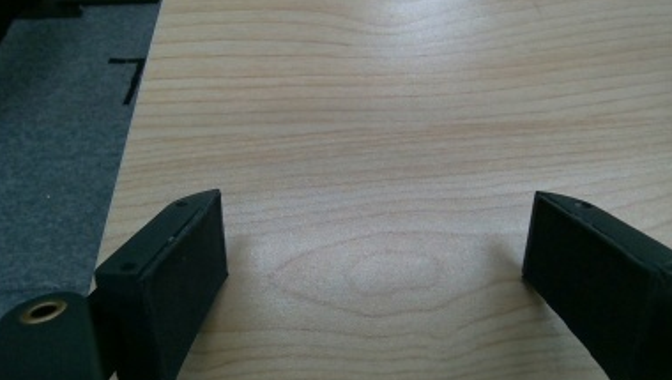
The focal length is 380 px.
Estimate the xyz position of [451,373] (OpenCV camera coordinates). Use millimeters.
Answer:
(27, 43, 89)

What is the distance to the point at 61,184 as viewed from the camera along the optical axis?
792 millimetres

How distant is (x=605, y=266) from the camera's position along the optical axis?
6.6 centimetres

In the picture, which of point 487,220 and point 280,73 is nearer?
point 487,220

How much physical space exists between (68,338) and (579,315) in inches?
3.43

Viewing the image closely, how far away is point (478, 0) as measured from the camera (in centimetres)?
15.1

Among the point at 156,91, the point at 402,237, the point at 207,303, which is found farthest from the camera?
the point at 156,91

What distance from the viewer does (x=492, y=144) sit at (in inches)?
4.67

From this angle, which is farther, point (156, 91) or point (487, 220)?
point (156, 91)

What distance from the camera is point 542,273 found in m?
0.09

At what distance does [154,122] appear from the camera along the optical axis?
0.12 metres

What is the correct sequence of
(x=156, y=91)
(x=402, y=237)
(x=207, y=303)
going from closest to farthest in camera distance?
(x=207, y=303)
(x=402, y=237)
(x=156, y=91)

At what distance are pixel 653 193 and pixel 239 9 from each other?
15.4cm

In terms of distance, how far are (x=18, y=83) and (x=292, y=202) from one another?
113.4 cm

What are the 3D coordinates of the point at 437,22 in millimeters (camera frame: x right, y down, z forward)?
(39, -64, 145)

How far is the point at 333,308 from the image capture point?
0.10 m

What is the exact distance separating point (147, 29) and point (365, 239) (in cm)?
111.9

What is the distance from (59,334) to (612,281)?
0.290 feet

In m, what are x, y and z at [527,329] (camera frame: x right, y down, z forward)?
(0.047, 0.034, 0.093)

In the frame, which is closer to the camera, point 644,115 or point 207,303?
point 207,303

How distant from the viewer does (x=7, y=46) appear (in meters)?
0.98

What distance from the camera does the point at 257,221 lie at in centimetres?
10.7
